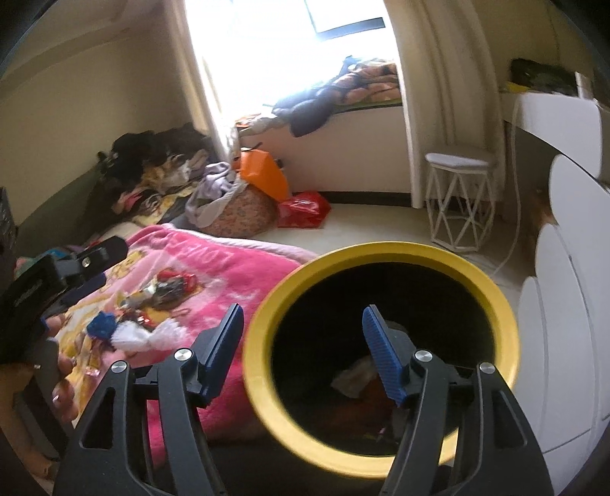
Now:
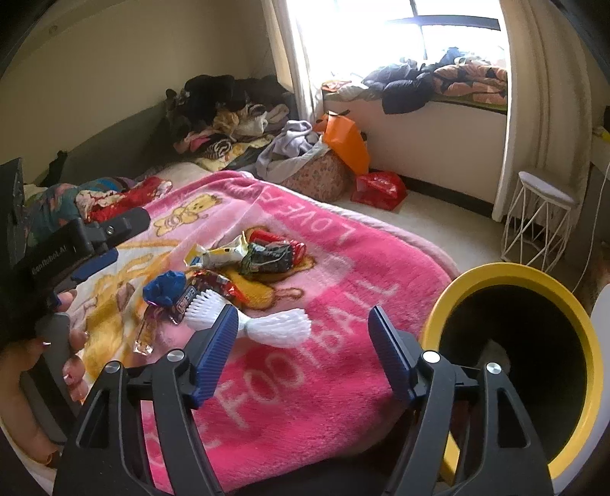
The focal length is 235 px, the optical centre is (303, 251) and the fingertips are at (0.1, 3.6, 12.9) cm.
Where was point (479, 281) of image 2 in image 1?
[320, 269]
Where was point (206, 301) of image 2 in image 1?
[125, 328]
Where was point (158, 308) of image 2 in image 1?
[98, 340]
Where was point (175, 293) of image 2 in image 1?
[108, 328]
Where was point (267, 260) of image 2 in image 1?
[166, 292]
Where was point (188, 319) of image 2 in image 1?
[114, 342]
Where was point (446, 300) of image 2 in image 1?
[279, 293]
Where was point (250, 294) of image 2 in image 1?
[157, 320]
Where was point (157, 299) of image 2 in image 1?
[96, 333]
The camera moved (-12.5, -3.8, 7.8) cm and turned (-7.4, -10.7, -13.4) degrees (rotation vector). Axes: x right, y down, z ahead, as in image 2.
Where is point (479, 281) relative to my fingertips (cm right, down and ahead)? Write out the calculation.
In image 1: (320, 269)
Lens distortion: too large to triangulate
Estimated depth ≈ 21.1 cm
Right of the camera ≈ 20.1 cm
Down from the camera ≈ 3.4 cm
Offset = (right, down, depth) − fingertips = (20.1, 3.4, 21.1) − (0.1, 3.6, 12.9) = (20.0, -0.2, 8.2) cm
Would the fingertips close on that exact spot? no
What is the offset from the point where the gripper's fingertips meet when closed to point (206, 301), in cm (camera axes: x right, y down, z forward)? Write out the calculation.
In image 1: (125, 328)
Lens distortion: too large to triangulate
Estimated depth ≈ 25.2 cm
Right of the camera ≈ -11.4 cm
Down from the camera ≈ 5.8 cm
Offset = (right, down, depth) − fingertips = (-11.4, 5.8, 25.2) − (0.1, 3.6, 12.9) = (-11.5, 2.2, 12.3) cm
Would the fingertips close on that exact spot? no
